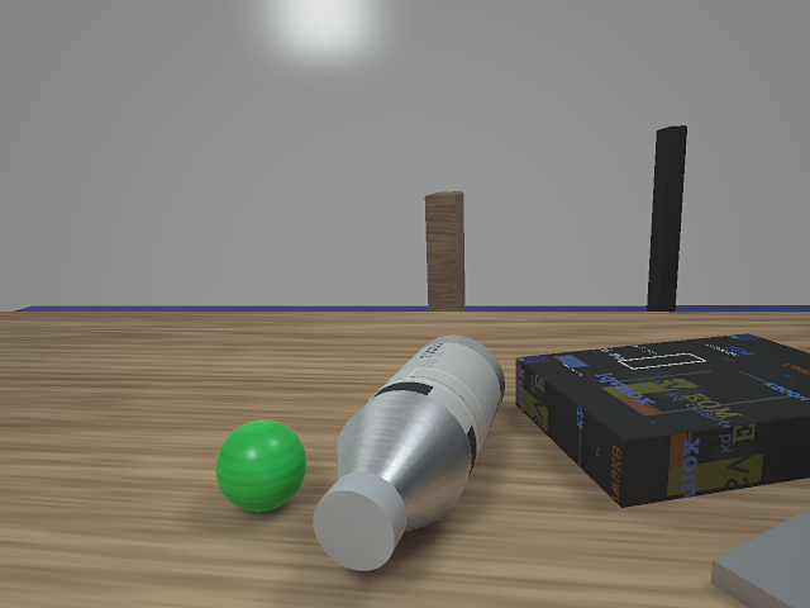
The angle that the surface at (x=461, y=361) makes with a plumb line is 65°.
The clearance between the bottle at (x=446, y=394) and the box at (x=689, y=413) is 20 mm.
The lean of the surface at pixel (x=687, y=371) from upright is 90°.
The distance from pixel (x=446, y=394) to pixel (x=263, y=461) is 82 mm.
